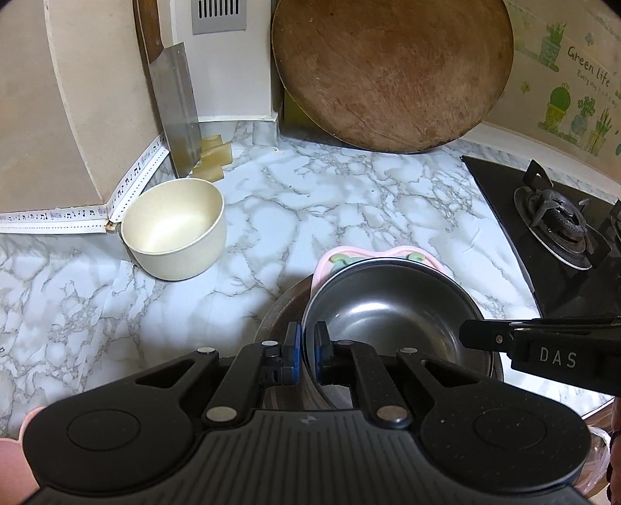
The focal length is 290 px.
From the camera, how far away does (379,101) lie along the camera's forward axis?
0.39 meters

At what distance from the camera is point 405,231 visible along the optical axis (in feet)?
1.13

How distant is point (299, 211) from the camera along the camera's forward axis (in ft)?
1.16

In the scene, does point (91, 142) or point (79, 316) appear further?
point (79, 316)

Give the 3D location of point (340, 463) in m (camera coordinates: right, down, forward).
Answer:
(0.006, 0.039, 0.045)

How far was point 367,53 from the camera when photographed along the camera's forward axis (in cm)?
32.4

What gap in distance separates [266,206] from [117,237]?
0.18m

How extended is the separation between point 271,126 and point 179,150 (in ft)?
0.48

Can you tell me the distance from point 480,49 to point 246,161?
0.41 metres

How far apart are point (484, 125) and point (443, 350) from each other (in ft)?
1.88

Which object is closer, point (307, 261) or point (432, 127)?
point (307, 261)

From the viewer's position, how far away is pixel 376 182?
0.41 meters

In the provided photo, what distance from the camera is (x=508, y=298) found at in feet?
0.93

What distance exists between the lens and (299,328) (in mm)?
137

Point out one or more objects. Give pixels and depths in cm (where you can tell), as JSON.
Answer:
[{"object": "black gas stove", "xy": [555, 233], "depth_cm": 34.1}, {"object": "larger steel plate", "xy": [280, 315]}, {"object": "round wooden board", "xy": [392, 70], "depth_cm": 34.4}, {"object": "steel bowl", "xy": [392, 311], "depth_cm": 20.1}, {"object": "cleaver", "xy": [175, 101], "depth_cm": 32.1}, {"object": "pink plate", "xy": [373, 255]}]

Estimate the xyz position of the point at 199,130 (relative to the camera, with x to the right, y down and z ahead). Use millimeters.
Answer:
(-169, -200, 405)

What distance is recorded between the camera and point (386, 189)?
396 millimetres

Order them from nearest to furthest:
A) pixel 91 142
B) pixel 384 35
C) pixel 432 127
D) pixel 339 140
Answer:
pixel 91 142 → pixel 384 35 → pixel 432 127 → pixel 339 140
